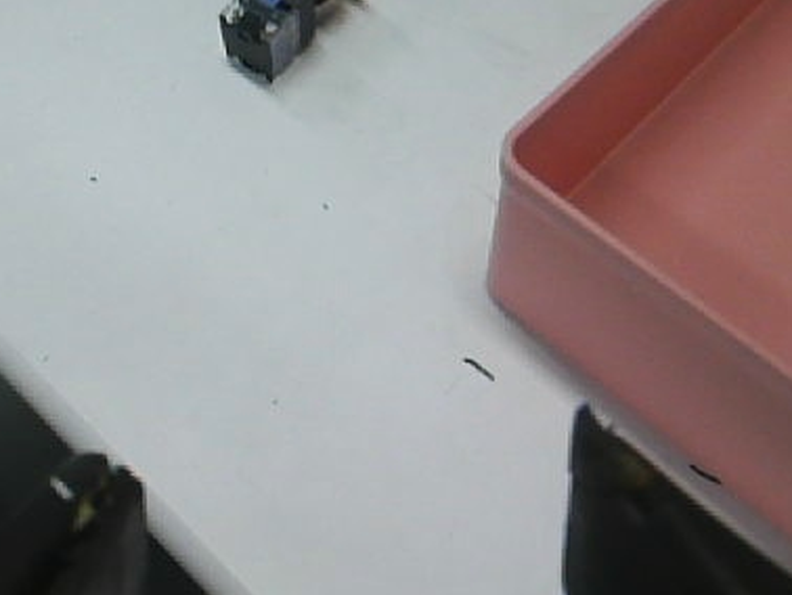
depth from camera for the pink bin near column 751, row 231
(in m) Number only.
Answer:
0.468
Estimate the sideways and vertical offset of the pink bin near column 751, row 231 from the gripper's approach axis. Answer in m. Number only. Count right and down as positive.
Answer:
(0.185, 0.090)
